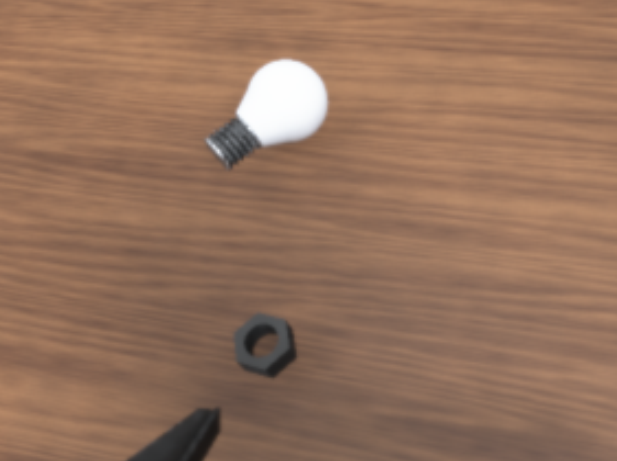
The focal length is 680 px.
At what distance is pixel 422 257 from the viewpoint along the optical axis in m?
0.212

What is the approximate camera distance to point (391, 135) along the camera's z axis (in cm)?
24.0

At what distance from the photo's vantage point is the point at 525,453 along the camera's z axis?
0.175 metres

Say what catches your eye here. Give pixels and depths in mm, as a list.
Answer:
- nut [255, 334]: 209 mm
- bulb [273, 113]: 229 mm

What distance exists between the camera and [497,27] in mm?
253

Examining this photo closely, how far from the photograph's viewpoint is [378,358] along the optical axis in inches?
7.85

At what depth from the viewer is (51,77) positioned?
0.299 metres

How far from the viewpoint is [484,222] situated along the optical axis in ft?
0.699

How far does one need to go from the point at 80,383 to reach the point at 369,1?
0.178m

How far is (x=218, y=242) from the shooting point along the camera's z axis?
23.5cm

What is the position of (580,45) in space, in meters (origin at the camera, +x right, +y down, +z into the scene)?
(0.099, -0.067, 0.239)

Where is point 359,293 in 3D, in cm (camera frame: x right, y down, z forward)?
(1.6, 1.9, 21.2)

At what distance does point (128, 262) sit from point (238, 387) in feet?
0.207
